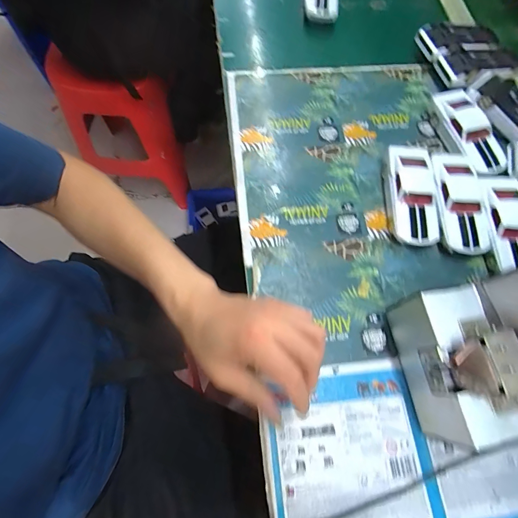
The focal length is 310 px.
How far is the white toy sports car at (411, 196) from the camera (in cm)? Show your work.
Edge pixels: (406, 146), (415, 246)
Real size ≈ 12.2 cm
Size in pixels = √((415 - 406)² + (246 - 146)²) = 100 px
Depth = focal length · real size / size in pixels = 310 · 12.2 / 100 = 37.8 cm
